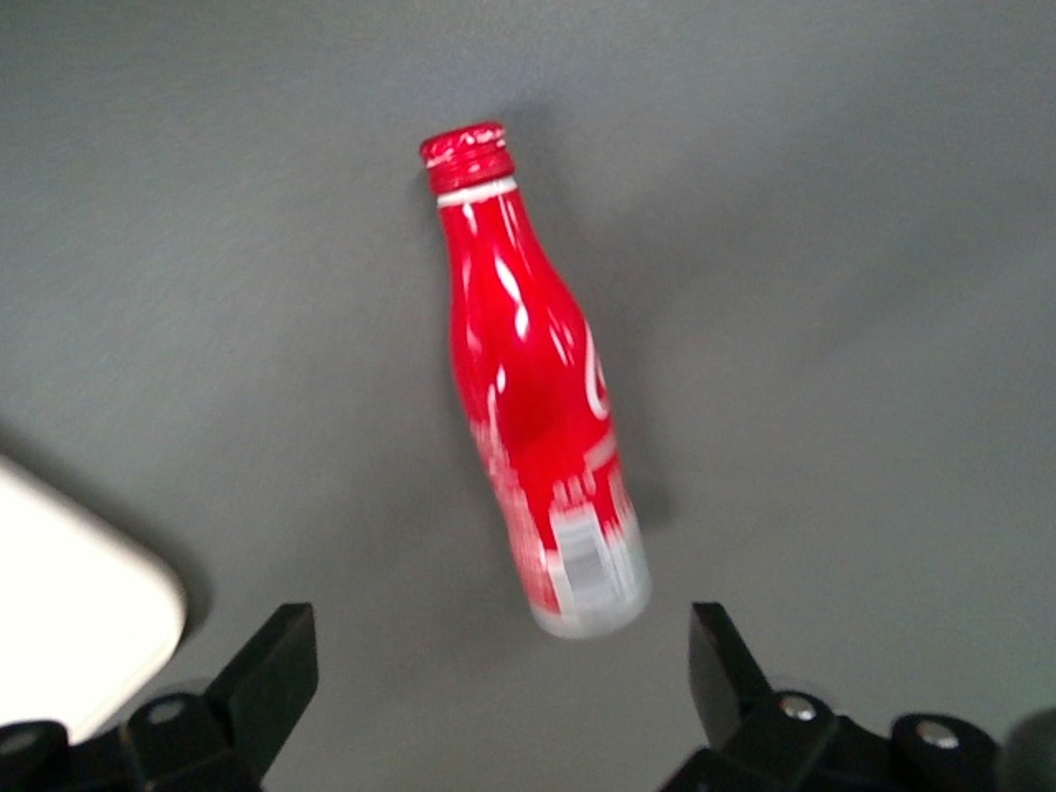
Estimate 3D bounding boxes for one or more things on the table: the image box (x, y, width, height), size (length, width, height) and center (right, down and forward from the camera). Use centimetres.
1. red bottle: [421, 122, 229, 515]; [18.0, 4.8, 4.5]; [0.2, -0.1, 23.1] cm

